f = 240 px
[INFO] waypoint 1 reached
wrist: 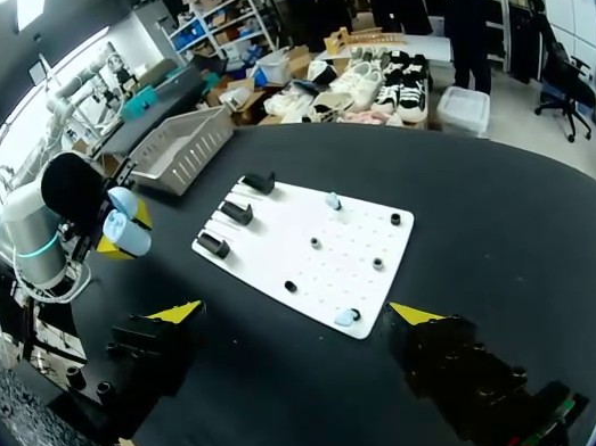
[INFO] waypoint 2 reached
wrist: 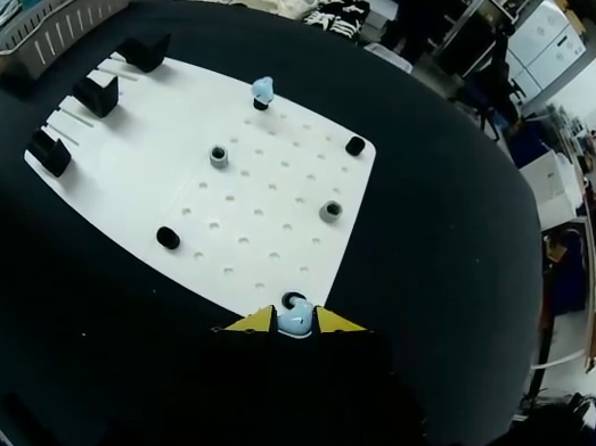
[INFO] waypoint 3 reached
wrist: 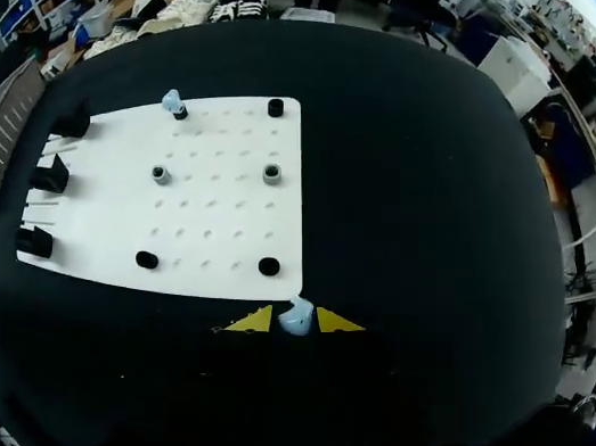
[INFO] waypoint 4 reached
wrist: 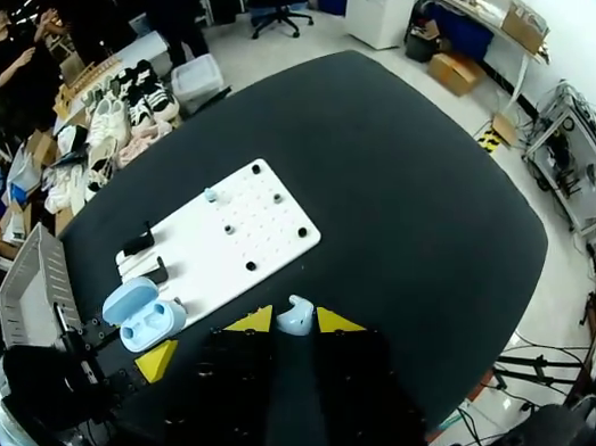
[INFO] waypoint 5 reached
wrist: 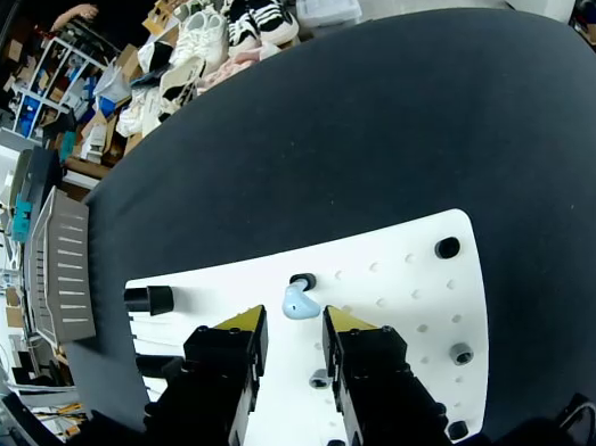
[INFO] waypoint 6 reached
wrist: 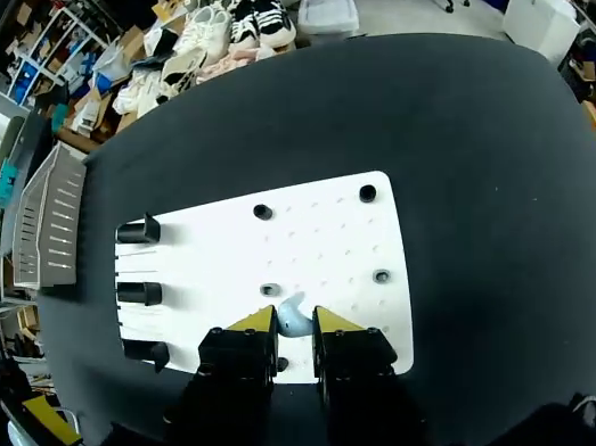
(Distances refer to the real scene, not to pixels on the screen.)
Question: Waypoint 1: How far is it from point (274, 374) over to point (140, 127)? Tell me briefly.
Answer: Just about 1592 mm.

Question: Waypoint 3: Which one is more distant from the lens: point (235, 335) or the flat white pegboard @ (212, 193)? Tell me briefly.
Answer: My answer is the flat white pegboard @ (212, 193).

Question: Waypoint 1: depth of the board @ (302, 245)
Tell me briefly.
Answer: It's roughly 300 mm from the lens.

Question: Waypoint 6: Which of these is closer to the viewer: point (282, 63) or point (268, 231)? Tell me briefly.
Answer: That's point (268, 231).

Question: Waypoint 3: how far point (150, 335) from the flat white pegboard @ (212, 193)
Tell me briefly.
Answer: ~109 mm

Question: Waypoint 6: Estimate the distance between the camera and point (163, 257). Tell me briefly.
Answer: Its depth is about 207 mm.

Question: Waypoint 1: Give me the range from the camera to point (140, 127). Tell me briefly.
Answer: About 1213 mm from the camera.

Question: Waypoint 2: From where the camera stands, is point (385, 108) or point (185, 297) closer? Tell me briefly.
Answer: Point (185, 297), by the look of it.

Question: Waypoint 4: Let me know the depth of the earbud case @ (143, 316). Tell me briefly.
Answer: Approximately 127 mm.

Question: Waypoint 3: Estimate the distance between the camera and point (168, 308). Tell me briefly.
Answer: Estimated at 137 mm.

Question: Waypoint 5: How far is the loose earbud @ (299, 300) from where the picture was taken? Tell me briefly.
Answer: 103 mm from the camera.

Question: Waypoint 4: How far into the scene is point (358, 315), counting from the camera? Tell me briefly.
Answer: Maybe 290 mm.

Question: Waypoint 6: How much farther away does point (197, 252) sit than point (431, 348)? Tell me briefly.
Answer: That's about 53 mm.

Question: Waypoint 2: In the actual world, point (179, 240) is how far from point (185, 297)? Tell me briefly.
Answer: That's roughly 35 mm.

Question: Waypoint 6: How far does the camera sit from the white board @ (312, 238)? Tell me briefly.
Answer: Approximately 179 mm.

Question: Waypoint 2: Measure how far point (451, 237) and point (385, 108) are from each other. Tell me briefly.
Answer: About 147 mm apart.

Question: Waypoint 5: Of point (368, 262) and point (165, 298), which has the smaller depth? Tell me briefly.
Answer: Point (368, 262) is nearer.

